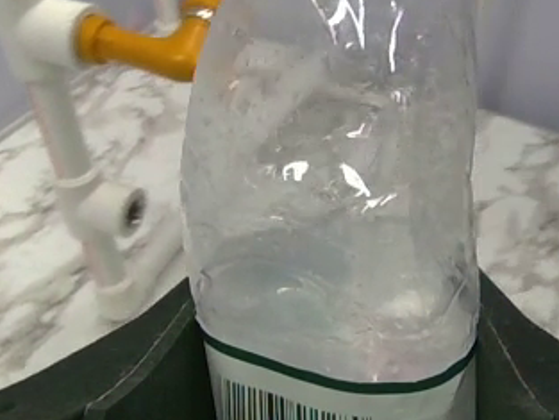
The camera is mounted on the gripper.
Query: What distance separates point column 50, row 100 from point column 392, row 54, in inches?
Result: 15.5 in
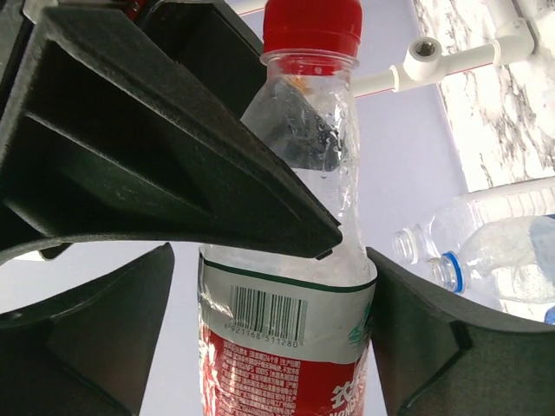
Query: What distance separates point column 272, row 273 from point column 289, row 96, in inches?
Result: 2.1 in
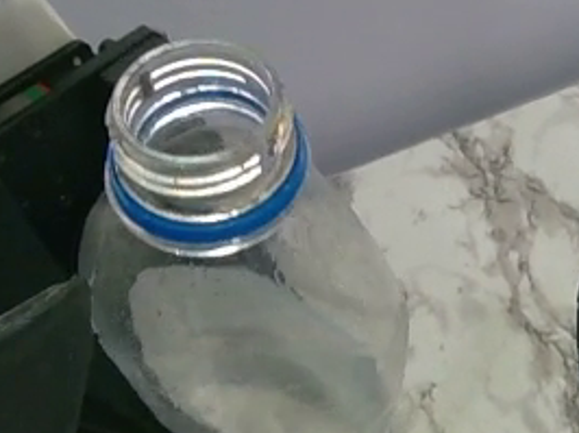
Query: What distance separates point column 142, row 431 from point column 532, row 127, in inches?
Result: 24.8 in
